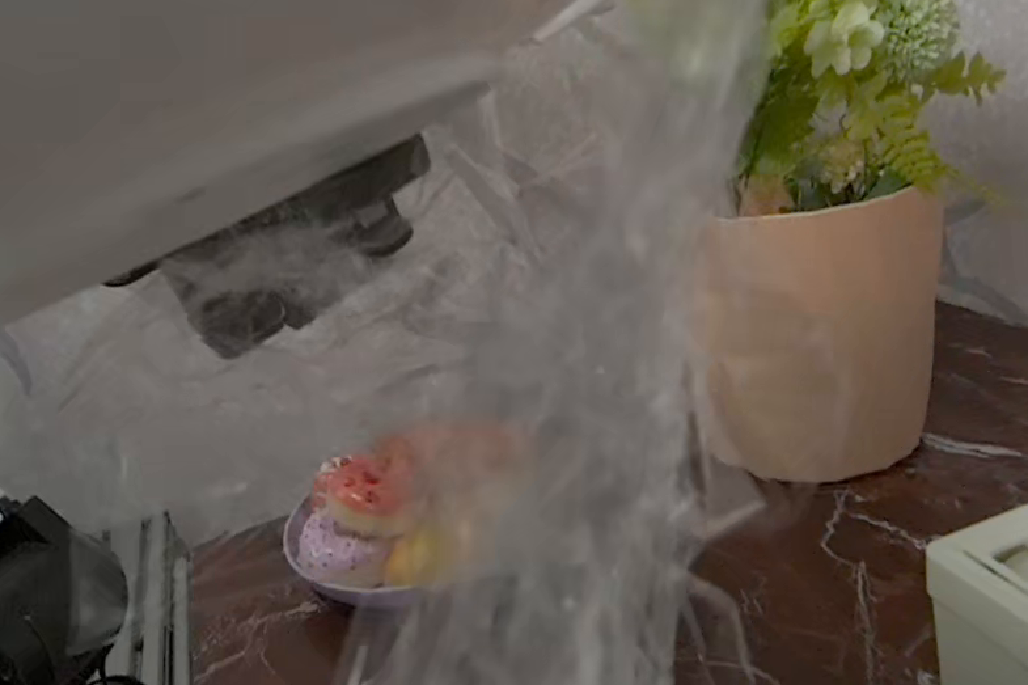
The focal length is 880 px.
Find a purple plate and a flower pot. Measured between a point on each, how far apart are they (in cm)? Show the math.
Purple plate: pixel (328, 588), depth ~ 55.0 cm
Flower pot: pixel (816, 287), depth ~ 53.4 cm
Offset across the image ~ 34.6 cm
Depth offset = 55.0 - 53.4 = 1.6 cm
Straight-line distance = sqrt(offset across the image**2 + depth offset**2) = sqrt(34.6**2 + 1.6**2) = 34.6 cm
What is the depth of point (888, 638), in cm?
45.3
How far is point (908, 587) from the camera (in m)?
0.486
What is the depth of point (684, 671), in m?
0.460
